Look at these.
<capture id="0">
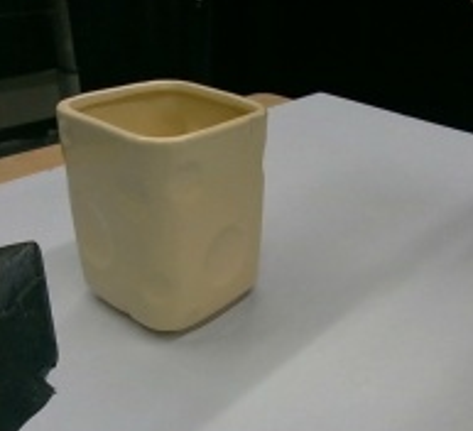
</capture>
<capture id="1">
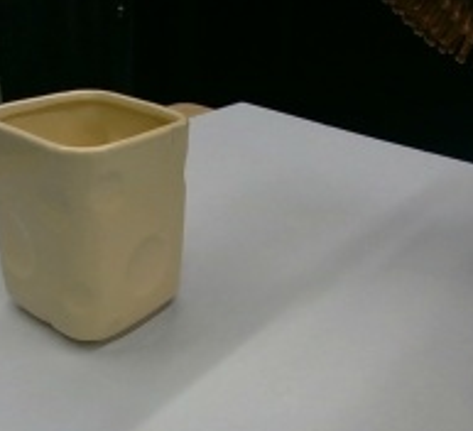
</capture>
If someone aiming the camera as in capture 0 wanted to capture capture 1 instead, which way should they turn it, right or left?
right
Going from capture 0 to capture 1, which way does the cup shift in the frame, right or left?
left
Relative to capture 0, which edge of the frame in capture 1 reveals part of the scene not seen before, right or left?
right
